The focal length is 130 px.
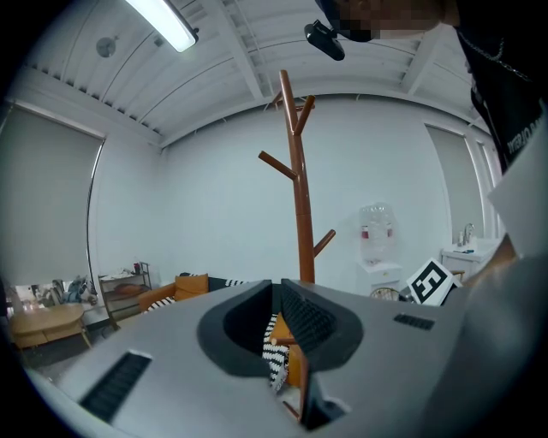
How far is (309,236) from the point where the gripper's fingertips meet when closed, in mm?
162

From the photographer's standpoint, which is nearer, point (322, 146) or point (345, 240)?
point (345, 240)

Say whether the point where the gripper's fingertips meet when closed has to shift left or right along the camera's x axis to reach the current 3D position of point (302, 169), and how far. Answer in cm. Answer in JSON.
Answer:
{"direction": "right", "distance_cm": 5.3}

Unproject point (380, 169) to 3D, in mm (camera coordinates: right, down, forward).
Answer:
(1051, -487, 1022)

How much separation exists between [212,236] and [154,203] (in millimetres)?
1471

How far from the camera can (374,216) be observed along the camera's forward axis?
2.820ft

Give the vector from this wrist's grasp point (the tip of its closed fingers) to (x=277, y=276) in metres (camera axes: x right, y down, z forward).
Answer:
(0.025, 0.522, 1.100)

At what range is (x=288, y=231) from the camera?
3.983 feet

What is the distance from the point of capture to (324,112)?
3.924 ft

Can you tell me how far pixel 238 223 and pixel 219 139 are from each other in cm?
119.3

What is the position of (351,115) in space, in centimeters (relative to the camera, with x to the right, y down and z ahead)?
(88.9, -120.2, 111.9)

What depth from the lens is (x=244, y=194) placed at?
53.62 inches

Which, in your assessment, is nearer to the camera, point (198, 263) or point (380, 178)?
point (380, 178)

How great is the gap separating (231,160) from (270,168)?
0.520 metres

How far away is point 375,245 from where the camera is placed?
0.851 m

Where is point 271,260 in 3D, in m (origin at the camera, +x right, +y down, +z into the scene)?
(-0.034, 0.414, 1.239)

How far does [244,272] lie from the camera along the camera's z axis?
1299 millimetres

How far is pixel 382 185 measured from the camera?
3.317ft

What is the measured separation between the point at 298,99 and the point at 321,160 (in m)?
0.939

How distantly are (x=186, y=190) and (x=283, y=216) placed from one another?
1428mm

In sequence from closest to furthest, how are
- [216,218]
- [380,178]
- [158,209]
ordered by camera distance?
[380,178]
[216,218]
[158,209]

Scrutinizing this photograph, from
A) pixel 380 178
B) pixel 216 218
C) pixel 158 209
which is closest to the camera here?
pixel 380 178

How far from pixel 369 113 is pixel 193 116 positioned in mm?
2364

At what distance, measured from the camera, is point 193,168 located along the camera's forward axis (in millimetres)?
1585

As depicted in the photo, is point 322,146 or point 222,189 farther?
point 222,189

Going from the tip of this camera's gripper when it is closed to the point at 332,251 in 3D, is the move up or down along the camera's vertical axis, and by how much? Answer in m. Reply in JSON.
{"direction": "down", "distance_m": 0.239}

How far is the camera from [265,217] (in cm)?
128.5
